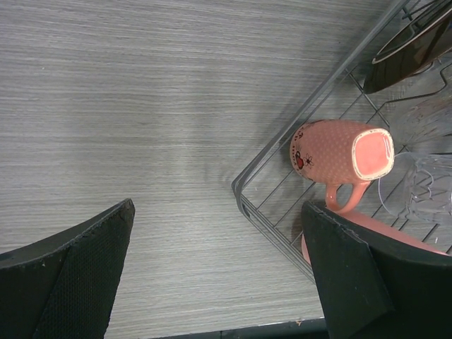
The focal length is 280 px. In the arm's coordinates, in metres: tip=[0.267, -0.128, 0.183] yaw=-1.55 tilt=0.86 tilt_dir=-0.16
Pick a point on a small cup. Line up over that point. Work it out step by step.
Small cup: at (335, 153)
Spot straight below the gripper: (190, 181)
Offset right in the picture: about 0.121 m
Offset up in the picture: about 0.029 m
Picture right, in the arm's axes = (cos(yaw), sin(yaw)) = (cos(-1.55), sin(-1.55)) = (0.021, -1.000)
Picture up, in the arm's axes = (-sin(yaw), cos(yaw)) = (1.000, 0.021)
Move = offset right * picture right + offset up * picture up = 0.121 * (0.021, -1.000) + 0.029 * (1.000, 0.021) = (0.032, -0.120) m
New position = tip + move = (0.267, -0.128) + (0.032, -0.120) = (0.299, -0.248) m
Length of the move = sqrt(0.032^2 + (-0.120)^2) = 0.124 m
Lined up before the move (within 0.02 m)? 0.124 >= 0.02, so no
